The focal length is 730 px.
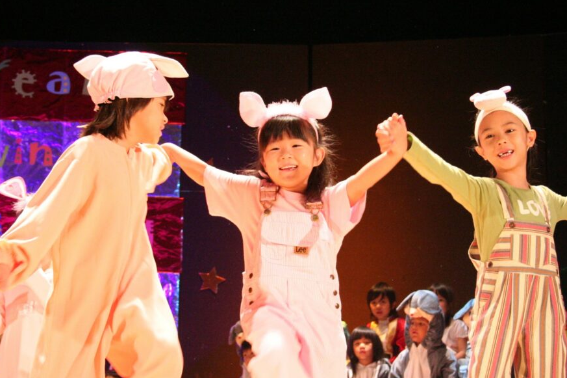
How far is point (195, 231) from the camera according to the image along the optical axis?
588 cm

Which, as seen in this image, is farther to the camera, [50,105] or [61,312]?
[50,105]

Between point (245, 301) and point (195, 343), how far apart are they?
126 inches

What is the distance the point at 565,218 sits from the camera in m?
3.31

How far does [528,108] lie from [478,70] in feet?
1.57

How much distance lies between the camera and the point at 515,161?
3.20 m

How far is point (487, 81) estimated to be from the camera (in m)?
5.62

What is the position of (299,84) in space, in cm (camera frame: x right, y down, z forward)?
(13, -84, 590)

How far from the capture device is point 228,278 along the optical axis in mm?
5842

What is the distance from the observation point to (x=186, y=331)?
5.80 metres

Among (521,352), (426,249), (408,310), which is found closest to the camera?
(521,352)

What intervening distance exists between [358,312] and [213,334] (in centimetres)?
115

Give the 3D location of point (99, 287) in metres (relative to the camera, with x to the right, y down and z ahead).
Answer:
(-0.60, 0.32, 2.41)

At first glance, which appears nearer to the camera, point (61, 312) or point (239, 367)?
point (61, 312)

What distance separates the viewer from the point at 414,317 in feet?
15.3

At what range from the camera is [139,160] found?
106 inches

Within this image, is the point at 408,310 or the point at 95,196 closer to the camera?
the point at 95,196

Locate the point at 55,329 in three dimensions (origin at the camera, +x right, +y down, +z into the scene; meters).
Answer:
(-0.72, 0.44, 2.34)

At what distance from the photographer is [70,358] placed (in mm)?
2331

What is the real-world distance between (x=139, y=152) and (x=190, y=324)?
331 centimetres

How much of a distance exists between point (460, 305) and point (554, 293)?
2634 mm

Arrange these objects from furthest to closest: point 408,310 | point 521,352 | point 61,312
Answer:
point 408,310 → point 521,352 → point 61,312

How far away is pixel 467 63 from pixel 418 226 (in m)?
1.32
